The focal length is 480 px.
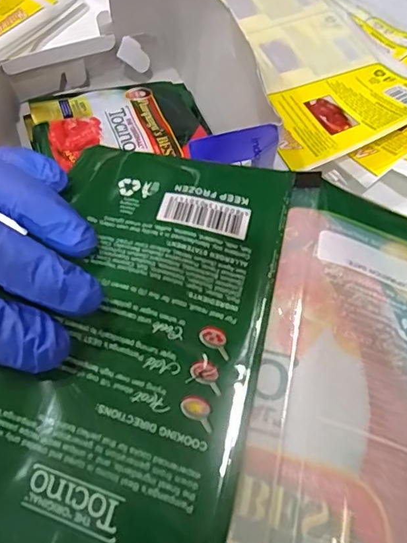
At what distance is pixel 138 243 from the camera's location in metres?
0.163

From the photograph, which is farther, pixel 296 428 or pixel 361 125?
pixel 361 125

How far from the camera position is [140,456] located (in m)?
0.136

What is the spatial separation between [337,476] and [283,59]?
0.399 metres

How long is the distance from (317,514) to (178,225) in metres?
0.088

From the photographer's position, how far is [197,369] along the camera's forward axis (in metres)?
0.149

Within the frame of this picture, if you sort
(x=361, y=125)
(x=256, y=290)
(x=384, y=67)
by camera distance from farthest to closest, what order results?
(x=384, y=67), (x=361, y=125), (x=256, y=290)

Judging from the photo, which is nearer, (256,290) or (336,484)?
(336,484)

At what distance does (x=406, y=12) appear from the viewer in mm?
569

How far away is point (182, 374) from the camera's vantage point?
14.8 cm

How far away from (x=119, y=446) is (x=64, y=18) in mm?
504

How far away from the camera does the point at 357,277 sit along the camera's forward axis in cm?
16.1

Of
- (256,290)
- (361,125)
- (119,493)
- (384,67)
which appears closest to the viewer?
(119,493)

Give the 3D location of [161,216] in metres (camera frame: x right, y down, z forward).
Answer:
(-0.015, -0.020, 0.169)

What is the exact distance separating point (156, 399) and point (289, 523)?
4.3cm

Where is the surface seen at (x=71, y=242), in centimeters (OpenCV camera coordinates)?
(-4.2, -0.9, 15.0)

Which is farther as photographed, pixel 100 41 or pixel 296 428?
pixel 100 41

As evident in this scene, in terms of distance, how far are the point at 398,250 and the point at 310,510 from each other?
85 mm

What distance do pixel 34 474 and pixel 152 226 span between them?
8.1 cm

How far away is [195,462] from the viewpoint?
0.449ft

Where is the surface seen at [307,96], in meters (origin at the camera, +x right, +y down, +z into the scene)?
(0.090, -0.154, 0.421)

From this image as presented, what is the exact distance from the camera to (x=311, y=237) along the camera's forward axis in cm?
16.5

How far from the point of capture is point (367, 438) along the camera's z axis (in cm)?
14.0
